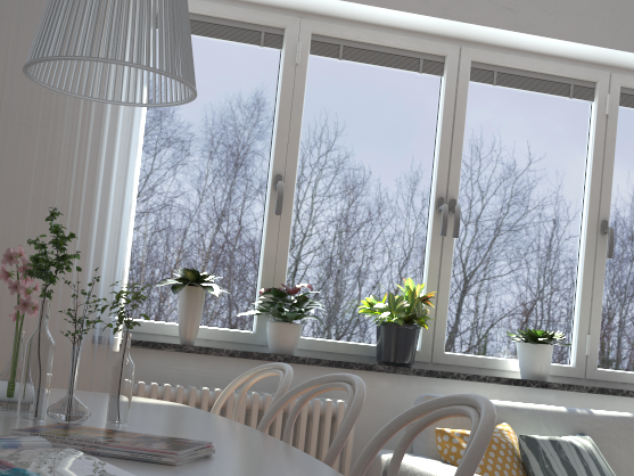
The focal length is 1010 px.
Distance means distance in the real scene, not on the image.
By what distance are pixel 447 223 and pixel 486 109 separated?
22.7 inches

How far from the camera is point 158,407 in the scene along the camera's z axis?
8.62ft

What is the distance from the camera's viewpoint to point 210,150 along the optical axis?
4.39m

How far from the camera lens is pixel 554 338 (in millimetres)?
4449

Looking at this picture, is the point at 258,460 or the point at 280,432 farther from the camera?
the point at 280,432

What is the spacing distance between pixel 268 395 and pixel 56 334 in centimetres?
85

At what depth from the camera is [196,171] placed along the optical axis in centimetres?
437

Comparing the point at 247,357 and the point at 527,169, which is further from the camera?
the point at 527,169

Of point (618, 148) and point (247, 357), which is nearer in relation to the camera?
point (247, 357)

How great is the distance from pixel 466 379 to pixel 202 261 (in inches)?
48.7

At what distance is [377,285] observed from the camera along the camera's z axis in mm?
4534

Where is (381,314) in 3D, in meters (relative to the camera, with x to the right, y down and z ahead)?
(0.27, 0.32, 4.24)

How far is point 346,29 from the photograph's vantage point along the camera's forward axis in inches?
179

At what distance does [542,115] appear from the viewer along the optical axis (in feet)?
15.8

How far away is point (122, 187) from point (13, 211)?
428 millimetres

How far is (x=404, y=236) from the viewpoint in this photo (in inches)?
181

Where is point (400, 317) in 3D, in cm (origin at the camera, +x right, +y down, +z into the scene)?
(35, 33, 421)

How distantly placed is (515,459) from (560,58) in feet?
6.68

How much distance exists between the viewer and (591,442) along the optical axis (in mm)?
3909

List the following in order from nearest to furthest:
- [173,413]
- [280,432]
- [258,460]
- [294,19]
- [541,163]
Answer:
1. [258,460]
2. [173,413]
3. [280,432]
4. [294,19]
5. [541,163]

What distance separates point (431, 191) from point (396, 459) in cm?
308

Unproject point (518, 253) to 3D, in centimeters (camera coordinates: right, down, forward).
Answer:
(93, 7, 472)

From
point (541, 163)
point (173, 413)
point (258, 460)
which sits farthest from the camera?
point (541, 163)
